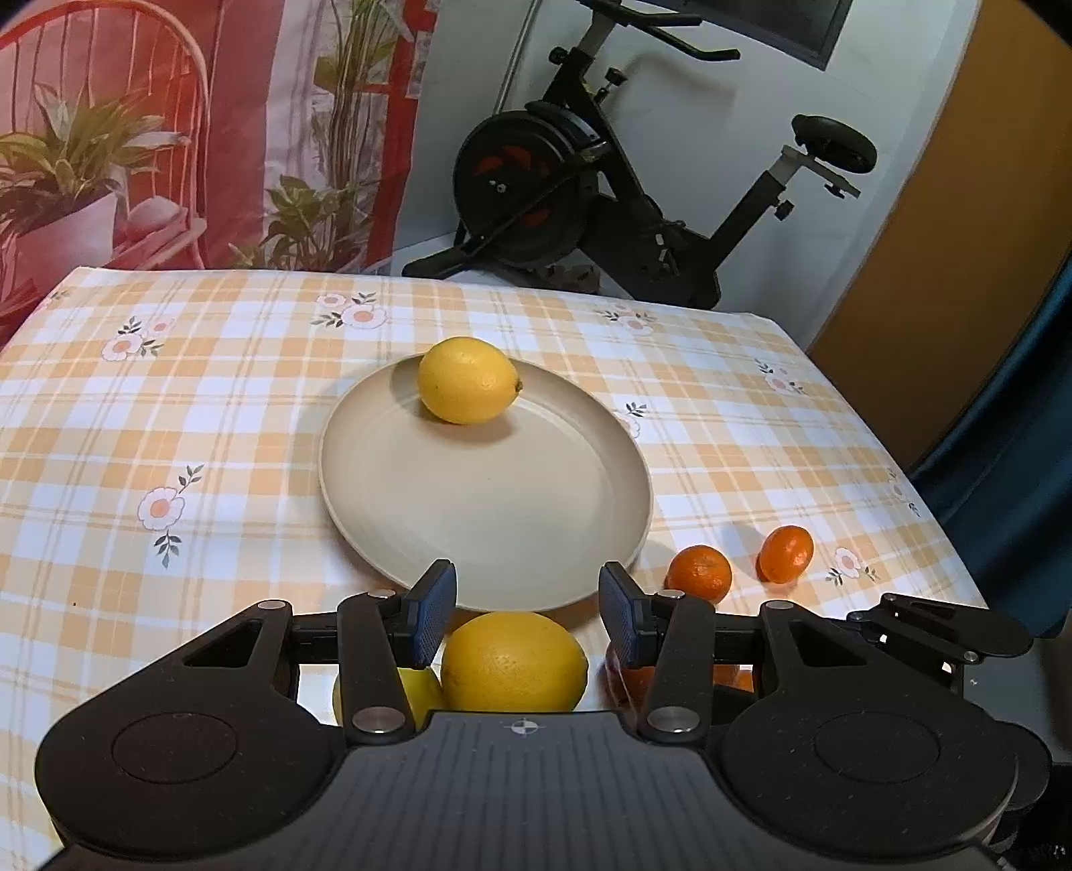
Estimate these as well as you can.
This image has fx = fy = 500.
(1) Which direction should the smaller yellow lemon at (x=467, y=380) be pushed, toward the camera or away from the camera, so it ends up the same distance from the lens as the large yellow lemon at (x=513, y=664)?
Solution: Toward the camera
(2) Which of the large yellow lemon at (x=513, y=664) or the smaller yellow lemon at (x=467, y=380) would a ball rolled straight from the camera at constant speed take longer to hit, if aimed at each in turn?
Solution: The smaller yellow lemon
